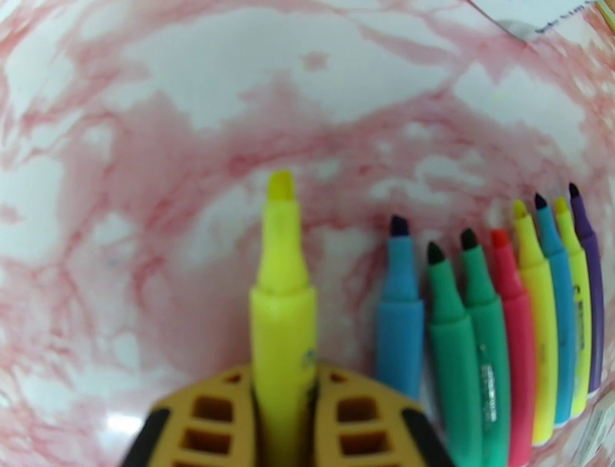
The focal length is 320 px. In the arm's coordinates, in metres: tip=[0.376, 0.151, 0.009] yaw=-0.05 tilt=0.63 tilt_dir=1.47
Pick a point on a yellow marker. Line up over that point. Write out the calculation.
Yellow marker: pixel (281, 308)
Going straight down, the gripper lands at: (298, 380)
Gap right in the picture ≈ -0.005 m
Gap up in the picture ≈ 0.027 m
Picture right, in the arm's axes = (cos(yaw), sin(yaw)) = (cos(-0.05), sin(-0.05)) = (0.999, -0.050)
Picture up, in the arm's axes = (-sin(yaw), cos(yaw)) = (0.050, 0.999)
Move = gap right * picture right + gap up * picture up = -0.005 * (0.999, -0.050) + 0.027 * (0.050, 0.999) = (-0.004, 0.027) m
Target = tip + move = (0.376, 0.151) + (-0.004, 0.027) = (0.372, 0.178) m
Length of the move = sqrt((-0.004)^2 + 0.027^2) = 0.027 m
Lined up already (within 0.02 m)? 0.027 >= 0.02, so no
